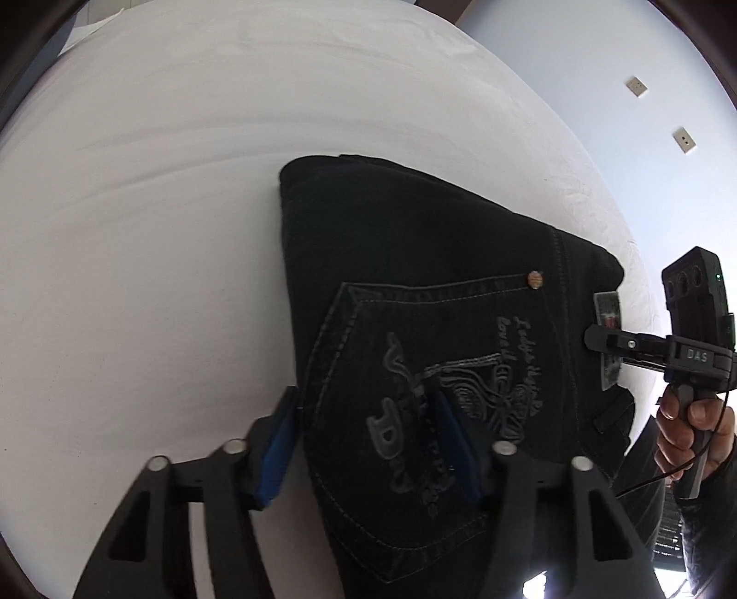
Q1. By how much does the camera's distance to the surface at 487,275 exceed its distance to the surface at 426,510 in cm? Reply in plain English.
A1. by 4.3 cm

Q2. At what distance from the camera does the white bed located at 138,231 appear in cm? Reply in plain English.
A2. That's 11.2 cm.

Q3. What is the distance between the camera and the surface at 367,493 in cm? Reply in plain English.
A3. I'd say 9.4 cm.

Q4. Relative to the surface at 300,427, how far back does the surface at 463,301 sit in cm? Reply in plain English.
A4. 3.2 cm, approximately.

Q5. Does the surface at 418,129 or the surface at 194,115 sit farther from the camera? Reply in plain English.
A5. That would be the surface at 418,129.

